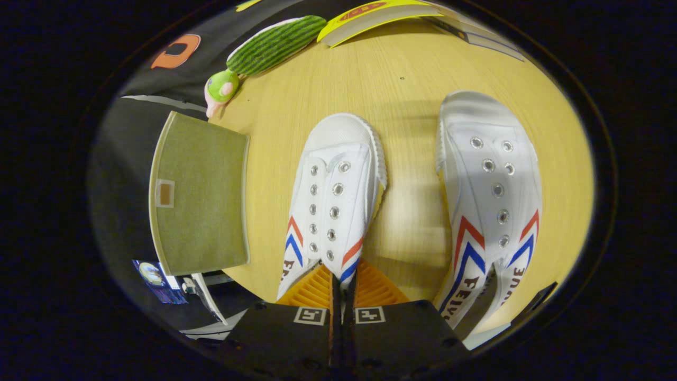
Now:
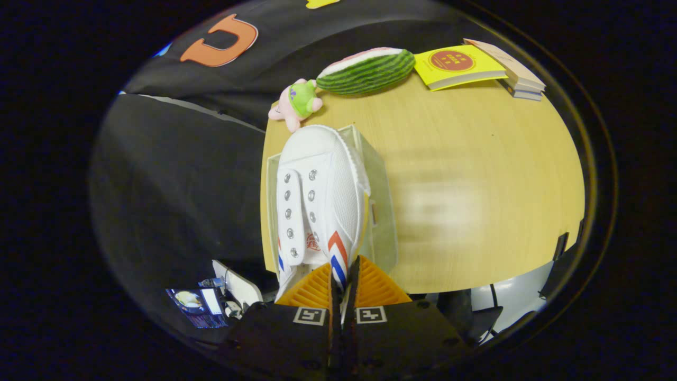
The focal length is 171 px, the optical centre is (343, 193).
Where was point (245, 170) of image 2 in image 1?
hidden
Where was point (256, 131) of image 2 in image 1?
hidden
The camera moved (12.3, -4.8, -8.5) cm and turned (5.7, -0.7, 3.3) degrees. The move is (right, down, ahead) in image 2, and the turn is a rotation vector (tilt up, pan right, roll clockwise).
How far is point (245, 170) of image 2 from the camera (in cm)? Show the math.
Match in image 1: hidden, so can't triangulate
Depth ≈ 80.1 cm
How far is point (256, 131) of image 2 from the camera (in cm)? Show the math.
Match in image 1: hidden, so can't triangulate
Depth ≈ 81.2 cm
